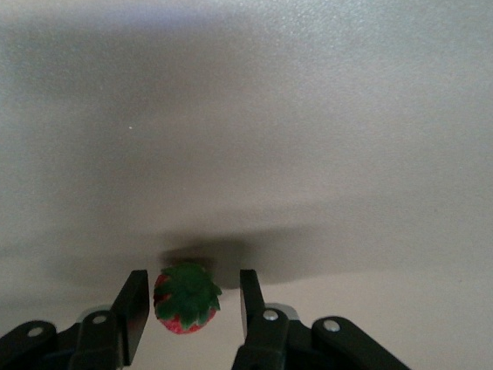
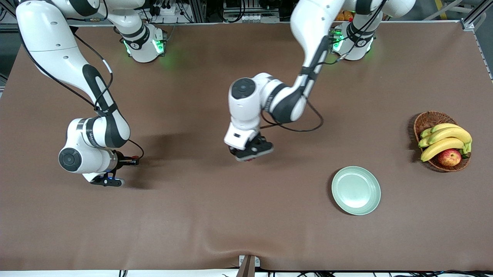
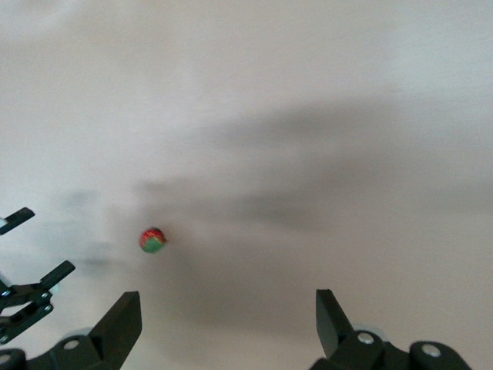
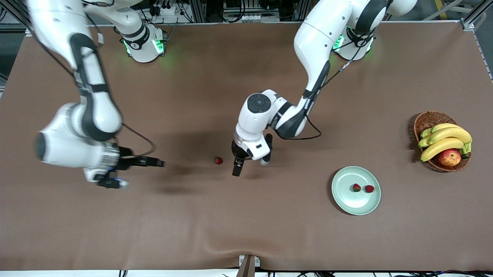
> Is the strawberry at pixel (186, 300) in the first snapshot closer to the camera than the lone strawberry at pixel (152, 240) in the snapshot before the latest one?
Yes
